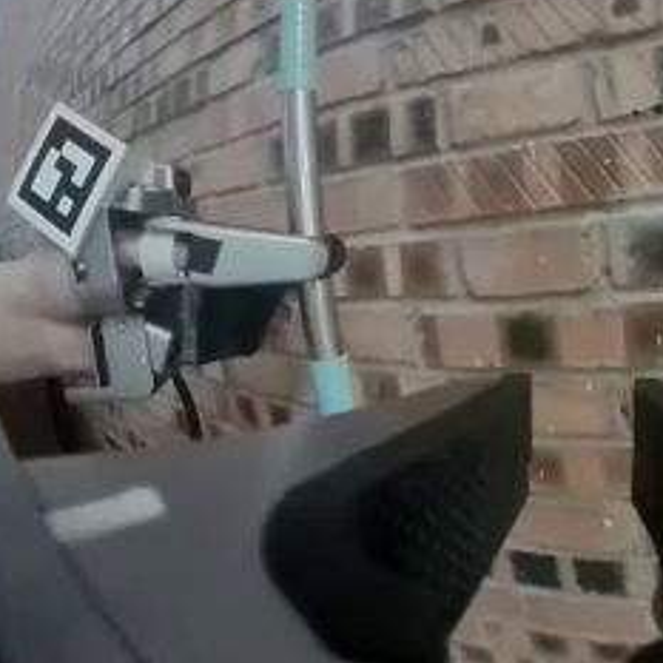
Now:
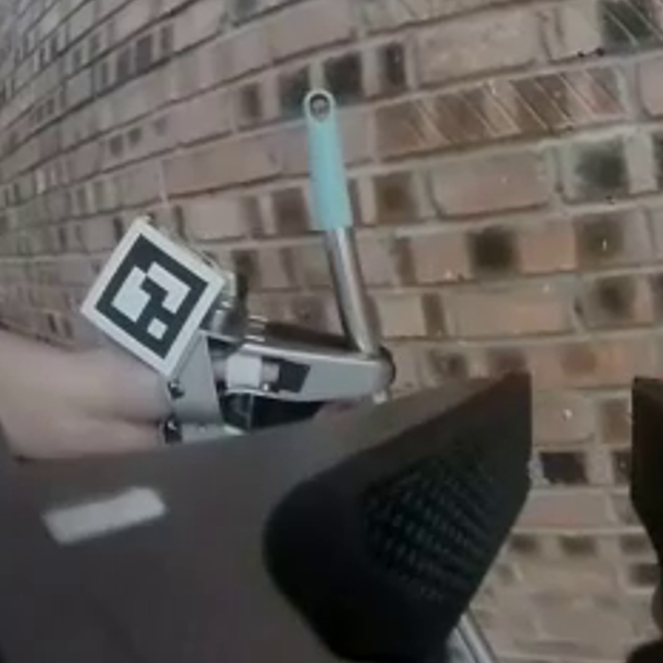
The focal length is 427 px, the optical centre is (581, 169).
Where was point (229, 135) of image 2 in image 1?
[257, 187]
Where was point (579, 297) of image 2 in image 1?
[627, 397]
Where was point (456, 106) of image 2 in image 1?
[491, 171]
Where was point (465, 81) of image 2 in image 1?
[501, 142]
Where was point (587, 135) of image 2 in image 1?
[642, 208]
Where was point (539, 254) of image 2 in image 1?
[581, 347]
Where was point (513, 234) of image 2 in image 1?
[552, 322]
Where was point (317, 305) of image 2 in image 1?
hidden
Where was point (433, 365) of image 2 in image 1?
hidden
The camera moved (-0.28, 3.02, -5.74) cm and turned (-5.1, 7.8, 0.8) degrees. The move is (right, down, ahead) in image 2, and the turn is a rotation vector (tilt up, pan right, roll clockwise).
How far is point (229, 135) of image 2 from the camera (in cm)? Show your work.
Match in image 1: (257, 187)
Lens distortion: too large to triangulate
Depth ≈ 41.7 cm
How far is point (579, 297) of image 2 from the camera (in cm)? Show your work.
Match in image 1: (627, 397)
Lens distortion: too large to triangulate
Depth ≈ 37.5 cm
